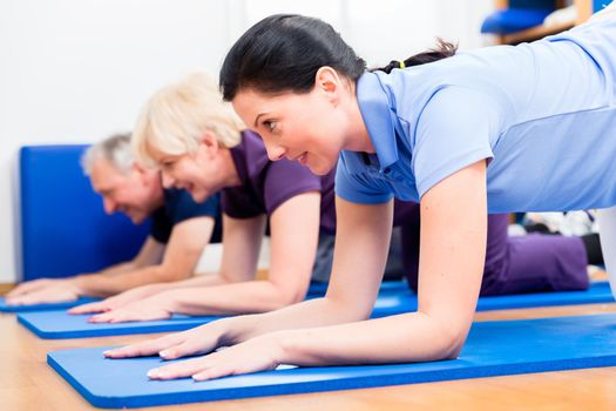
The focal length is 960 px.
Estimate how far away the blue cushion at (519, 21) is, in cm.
464.1
